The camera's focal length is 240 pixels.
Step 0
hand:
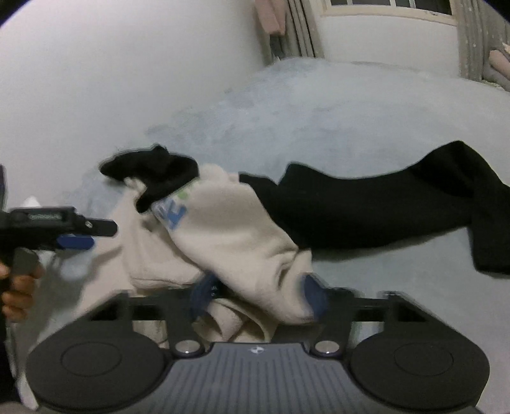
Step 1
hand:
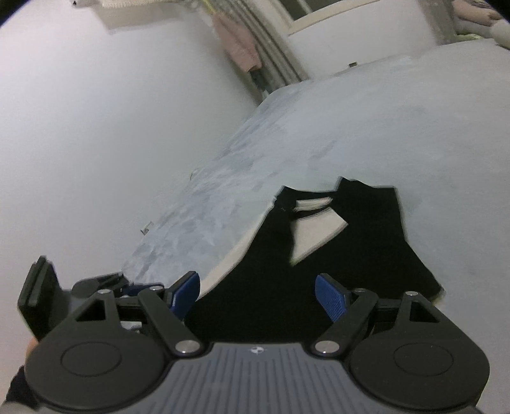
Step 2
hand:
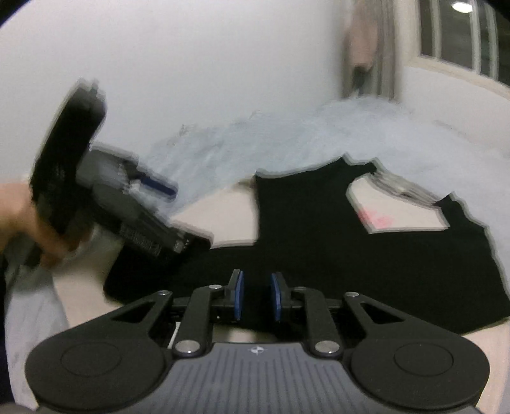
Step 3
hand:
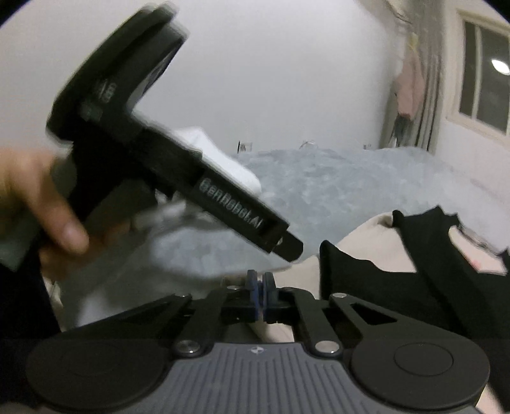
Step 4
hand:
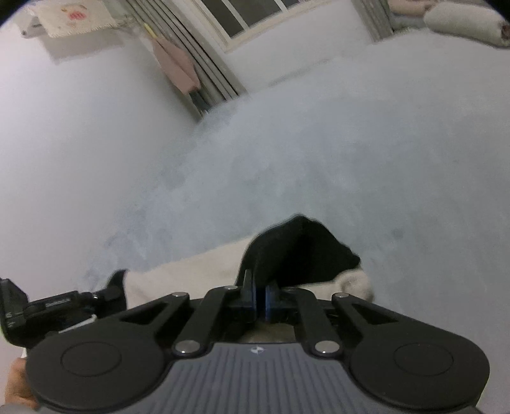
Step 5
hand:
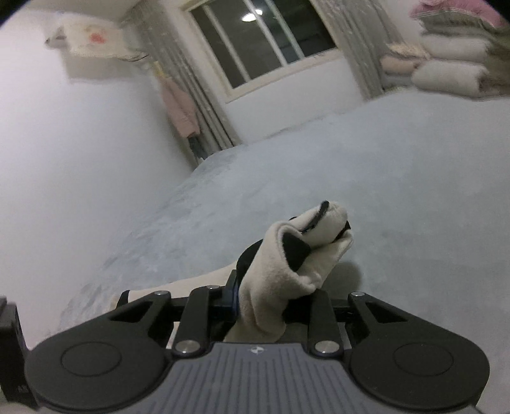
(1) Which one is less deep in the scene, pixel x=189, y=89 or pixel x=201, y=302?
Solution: pixel x=201, y=302
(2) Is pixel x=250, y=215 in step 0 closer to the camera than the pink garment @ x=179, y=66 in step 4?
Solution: yes
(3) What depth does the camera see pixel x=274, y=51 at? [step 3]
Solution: about 41.5 inches
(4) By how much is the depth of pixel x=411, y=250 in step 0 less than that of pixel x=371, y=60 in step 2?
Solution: 55.4 inches
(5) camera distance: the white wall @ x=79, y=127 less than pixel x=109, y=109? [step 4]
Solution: yes
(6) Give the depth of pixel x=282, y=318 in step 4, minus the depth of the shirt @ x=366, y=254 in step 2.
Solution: -4.7 inches
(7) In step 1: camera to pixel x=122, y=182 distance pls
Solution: about 47.2 inches
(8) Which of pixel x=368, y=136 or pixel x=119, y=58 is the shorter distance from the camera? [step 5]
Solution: pixel x=368, y=136
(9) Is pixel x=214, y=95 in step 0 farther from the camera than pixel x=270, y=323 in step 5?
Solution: yes
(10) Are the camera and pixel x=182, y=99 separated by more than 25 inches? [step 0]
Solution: yes
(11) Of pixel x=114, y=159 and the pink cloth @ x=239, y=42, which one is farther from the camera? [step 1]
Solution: the pink cloth @ x=239, y=42
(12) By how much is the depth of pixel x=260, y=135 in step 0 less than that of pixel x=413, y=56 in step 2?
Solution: 41.9 inches
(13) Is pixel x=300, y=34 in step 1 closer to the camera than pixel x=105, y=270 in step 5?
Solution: no
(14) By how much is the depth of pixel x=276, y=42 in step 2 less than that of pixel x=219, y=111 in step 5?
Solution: 40.7 inches
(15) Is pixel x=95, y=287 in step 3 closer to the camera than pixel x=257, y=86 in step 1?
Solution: yes
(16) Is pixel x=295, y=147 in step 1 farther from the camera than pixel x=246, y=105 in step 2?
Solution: no
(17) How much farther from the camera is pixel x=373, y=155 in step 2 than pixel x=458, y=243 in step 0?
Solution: 10.2 inches
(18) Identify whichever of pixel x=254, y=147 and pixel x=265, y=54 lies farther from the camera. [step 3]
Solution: pixel x=254, y=147
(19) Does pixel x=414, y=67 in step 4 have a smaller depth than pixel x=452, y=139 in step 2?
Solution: yes
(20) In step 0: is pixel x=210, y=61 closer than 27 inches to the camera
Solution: no
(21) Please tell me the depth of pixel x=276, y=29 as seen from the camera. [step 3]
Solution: about 38.3 inches
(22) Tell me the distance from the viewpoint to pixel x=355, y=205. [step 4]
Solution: about 8.5 inches
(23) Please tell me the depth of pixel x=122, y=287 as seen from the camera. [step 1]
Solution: about 11.4 inches
